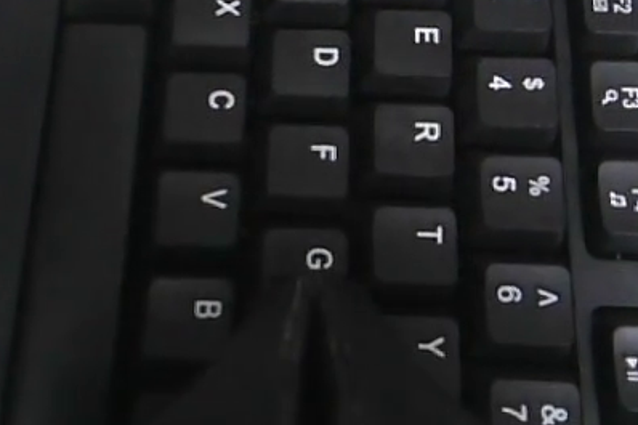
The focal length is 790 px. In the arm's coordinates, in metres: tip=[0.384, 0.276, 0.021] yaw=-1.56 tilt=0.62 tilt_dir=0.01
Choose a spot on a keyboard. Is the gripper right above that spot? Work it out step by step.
Keyboard: pixel (383, 44)
Going straight down, the gripper lands at: (309, 372)
Gap right in the picture ≈ 0.014 m
Gap up in the picture ≈ 0.060 m
Picture right, in the arm's axes = (cos(yaw), sin(yaw)) = (cos(-1.56), sin(-1.56)) = (0.011, -1.000)
Picture up, in the arm's axes = (-sin(yaw), cos(yaw)) = (1.000, 0.011)
Move = gap right × picture right + gap up × picture up = 0.014 × (0.011, -1.000) + 0.060 × (1.000, 0.011) = (0.060, -0.013) m
Target = tip + move = (0.384, 0.276) + (0.060, -0.013) = (0.444, 0.263) m
Length of the move = √(0.060² + (-0.013)²) = 0.061 m
Lined up (within 0.02 m)? 0.061 ≥ 0.02, so no
